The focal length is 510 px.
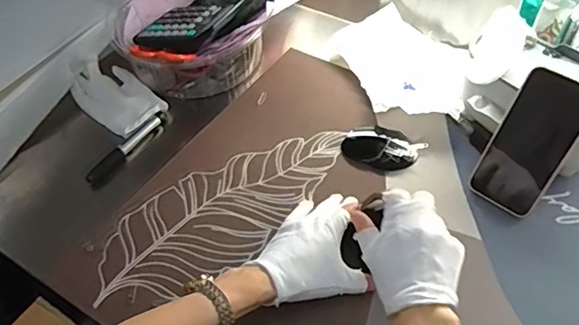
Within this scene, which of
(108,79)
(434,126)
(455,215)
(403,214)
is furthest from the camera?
(108,79)

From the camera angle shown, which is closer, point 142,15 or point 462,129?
point 462,129

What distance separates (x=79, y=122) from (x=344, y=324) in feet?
1.689

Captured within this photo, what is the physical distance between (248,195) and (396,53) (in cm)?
30.7

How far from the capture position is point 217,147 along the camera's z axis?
66.8cm

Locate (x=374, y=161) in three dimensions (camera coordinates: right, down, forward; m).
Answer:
(0.107, -0.001, 0.644)

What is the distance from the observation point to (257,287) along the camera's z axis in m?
0.464

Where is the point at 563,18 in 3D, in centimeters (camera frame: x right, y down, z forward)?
(33.0, -17.3, 62.0)

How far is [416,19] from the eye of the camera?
31.93 inches

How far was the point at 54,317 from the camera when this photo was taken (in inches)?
21.72

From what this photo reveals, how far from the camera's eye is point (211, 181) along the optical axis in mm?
638

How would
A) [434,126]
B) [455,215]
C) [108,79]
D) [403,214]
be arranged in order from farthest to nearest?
[108,79], [434,126], [455,215], [403,214]

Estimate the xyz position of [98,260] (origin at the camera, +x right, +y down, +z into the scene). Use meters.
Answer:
(-0.215, 0.112, 0.577)

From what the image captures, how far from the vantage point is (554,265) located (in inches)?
21.66

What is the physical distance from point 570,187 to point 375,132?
0.799ft

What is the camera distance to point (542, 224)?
0.582 metres

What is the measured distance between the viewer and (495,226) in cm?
58.1

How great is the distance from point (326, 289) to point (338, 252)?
42 millimetres

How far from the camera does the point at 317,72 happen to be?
75.7 cm

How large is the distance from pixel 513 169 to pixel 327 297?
0.348 m

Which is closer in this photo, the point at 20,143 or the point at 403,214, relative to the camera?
the point at 403,214

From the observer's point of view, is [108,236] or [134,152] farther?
[134,152]

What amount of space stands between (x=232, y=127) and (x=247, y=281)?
27.6 cm
